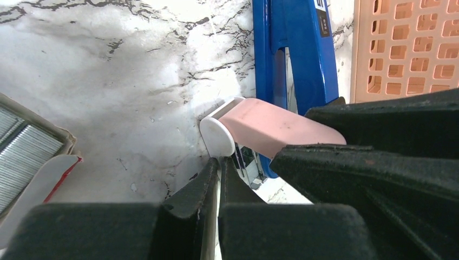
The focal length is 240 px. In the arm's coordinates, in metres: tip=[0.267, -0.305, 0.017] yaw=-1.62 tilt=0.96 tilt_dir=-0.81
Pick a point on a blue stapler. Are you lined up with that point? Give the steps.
Blue stapler: pixel (290, 21)
Going straight down, the gripper lands at: (220, 162)
Offset right in the image: about 0.040 m
Offset up in the image: about 0.085 m
Image right, in the arm's axes = (cos(yaw), sin(yaw)) = (cos(-1.62), sin(-1.62)) = (-0.049, -0.999)
Image up, in the arm's axes = (-sin(yaw), cos(yaw)) = (0.999, -0.049)
Move = offset right * image right + offset up * image up = 0.040 * (-0.049, -0.999) + 0.085 * (0.999, -0.049) = (0.083, -0.044) m
New position = tip + move = (0.267, -0.305) + (0.083, -0.044) = (0.350, -0.349) m
Length of the move = sqrt(0.083^2 + (-0.044)^2) = 0.094 m
Lined up (within 0.02 m)? 0.094 >= 0.02, so no
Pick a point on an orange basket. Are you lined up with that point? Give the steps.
Orange basket: pixel (405, 59)
Going straight down, the gripper lands at: (220, 162)
Offset right in the image: about 0.227 m
Offset up in the image: about 0.071 m
Image right, in the arm's axes = (cos(yaw), sin(yaw)) = (cos(-1.62), sin(-1.62)) = (-0.049, -0.999)
Image up, in the arm's axes = (-sin(yaw), cos(yaw)) = (0.999, -0.049)
Move = offset right * image right + offset up * image up = 0.227 * (-0.049, -0.999) + 0.071 * (0.999, -0.049) = (0.060, -0.230) m
New position = tip + move = (0.267, -0.305) + (0.060, -0.230) = (0.327, -0.535) m
Length of the move = sqrt(0.060^2 + (-0.230)^2) = 0.238 m
Lined up (within 0.02 m)? 0.238 >= 0.02, so no
